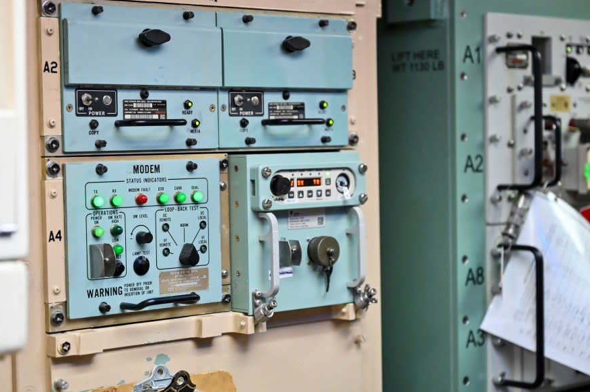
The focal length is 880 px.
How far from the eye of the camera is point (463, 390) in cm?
341

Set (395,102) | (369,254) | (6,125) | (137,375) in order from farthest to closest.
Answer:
1. (395,102)
2. (369,254)
3. (137,375)
4. (6,125)

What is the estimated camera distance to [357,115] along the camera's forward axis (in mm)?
3046

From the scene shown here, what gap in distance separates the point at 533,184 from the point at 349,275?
0.90 meters

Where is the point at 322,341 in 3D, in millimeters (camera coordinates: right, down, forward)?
(92, 493, 2974)

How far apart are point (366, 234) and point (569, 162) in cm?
103

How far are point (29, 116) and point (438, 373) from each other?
1904mm

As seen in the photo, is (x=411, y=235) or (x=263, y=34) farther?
(x=411, y=235)

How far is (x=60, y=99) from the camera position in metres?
2.46

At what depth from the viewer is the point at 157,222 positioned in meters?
2.61

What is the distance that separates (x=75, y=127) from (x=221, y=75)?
1.60 feet

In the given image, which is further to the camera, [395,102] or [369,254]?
[395,102]

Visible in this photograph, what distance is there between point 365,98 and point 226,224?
2.27ft

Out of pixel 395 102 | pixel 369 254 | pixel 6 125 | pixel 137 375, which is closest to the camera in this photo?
pixel 6 125

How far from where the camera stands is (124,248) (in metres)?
2.55

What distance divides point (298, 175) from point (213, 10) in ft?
1.88

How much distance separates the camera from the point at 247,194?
2.70 metres

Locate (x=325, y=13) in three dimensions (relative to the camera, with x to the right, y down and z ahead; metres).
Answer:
(0.10, -0.61, 2.96)

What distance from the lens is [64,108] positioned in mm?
2453

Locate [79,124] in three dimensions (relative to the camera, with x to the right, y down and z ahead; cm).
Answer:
(-61, -20, 248)

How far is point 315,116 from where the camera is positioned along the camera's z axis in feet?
9.59

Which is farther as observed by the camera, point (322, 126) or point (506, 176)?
point (506, 176)

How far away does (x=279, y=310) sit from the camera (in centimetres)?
278
